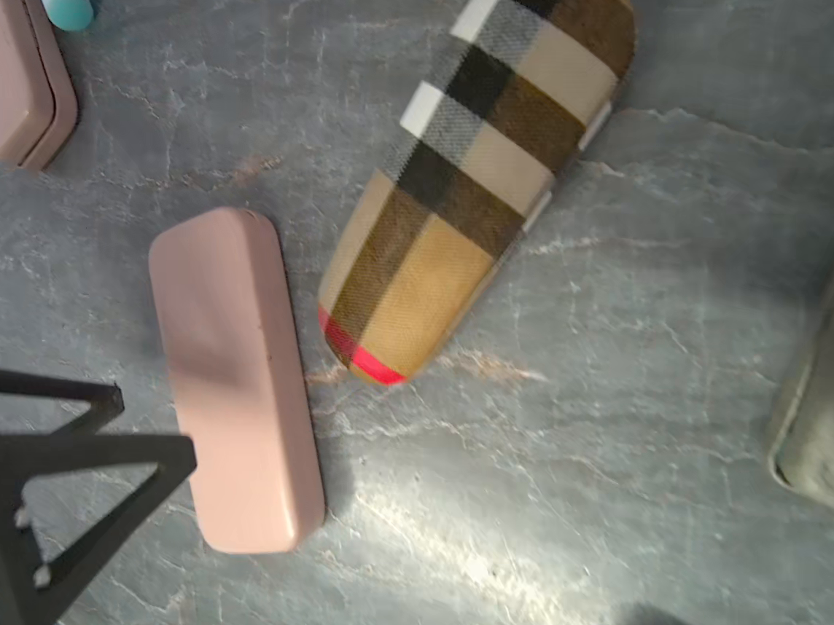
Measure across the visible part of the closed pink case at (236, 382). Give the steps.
Physical span ≈ 7.1 cm
Endpoints: (173, 394), (303, 371)
Span in the image = √((303 - 173)² + (394 - 371)²) = 132 px
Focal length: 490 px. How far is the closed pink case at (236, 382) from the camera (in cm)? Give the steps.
Distance = focal length · physical span / span in the image = 490 · 7.1 / 132 = 26.4 cm
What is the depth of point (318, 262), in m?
0.249
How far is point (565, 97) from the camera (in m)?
0.163
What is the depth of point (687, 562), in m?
0.190
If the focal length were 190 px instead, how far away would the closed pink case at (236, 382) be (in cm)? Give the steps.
Distance = focal length · physical span / span in the image = 190 · 7.1 / 132 = 10.2 cm
